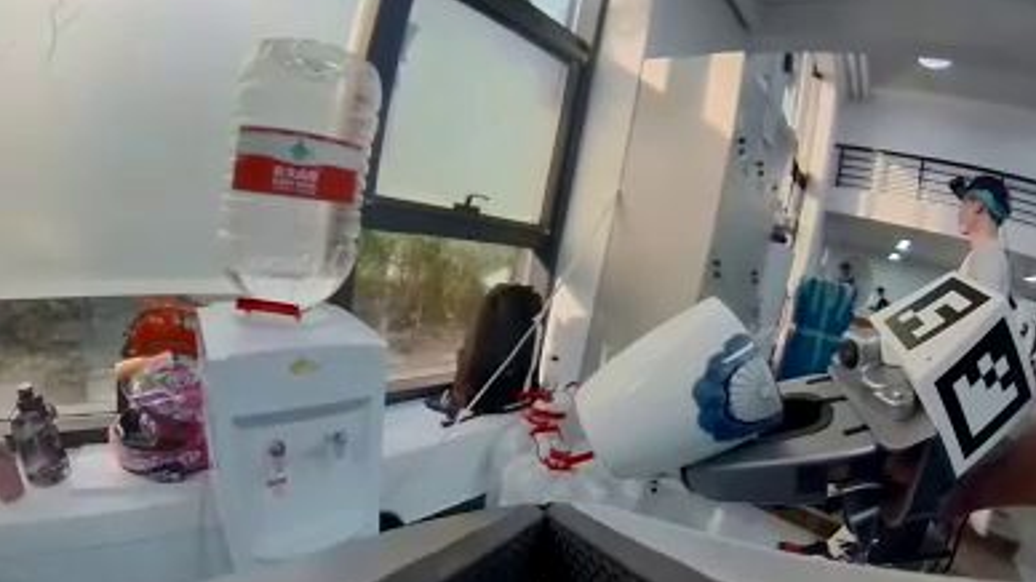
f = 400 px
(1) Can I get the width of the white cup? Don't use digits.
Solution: Seven centimetres.
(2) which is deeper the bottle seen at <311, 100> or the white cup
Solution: The bottle.
